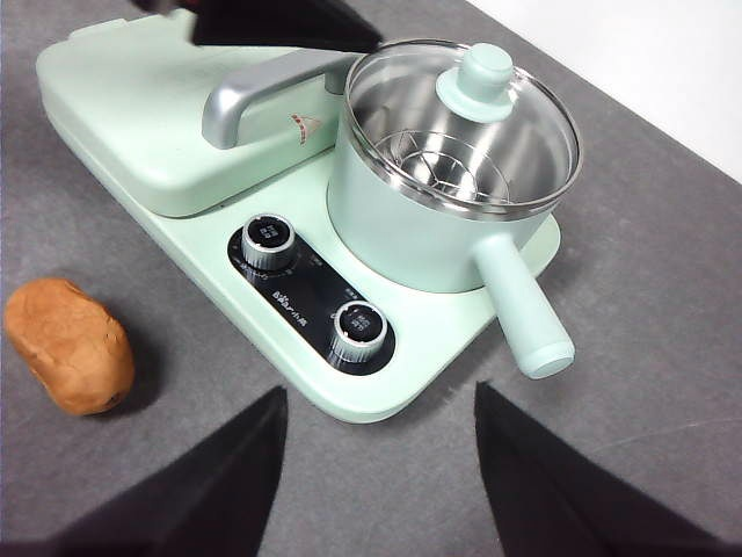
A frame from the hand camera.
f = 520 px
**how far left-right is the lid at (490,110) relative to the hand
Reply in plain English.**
6.5 cm right, more or less.

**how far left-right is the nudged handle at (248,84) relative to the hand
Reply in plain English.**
8.5 cm left, more or less.

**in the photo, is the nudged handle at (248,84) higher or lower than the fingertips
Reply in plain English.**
The nudged handle at (248,84) is higher in the photo.

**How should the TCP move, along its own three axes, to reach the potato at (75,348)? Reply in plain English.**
Shift 17.3 cm left, 7.3 cm down and 15.9 cm forward.

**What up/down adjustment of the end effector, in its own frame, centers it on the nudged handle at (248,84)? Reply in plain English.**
Go 6.6 cm up.

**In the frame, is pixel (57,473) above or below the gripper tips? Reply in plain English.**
In the frame, pixel (57,473) is below the gripper tips.

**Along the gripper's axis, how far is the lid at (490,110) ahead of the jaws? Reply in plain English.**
The lid at (490,110): 22.2 cm.

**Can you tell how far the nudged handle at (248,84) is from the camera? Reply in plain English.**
The depth is 33.7 cm.

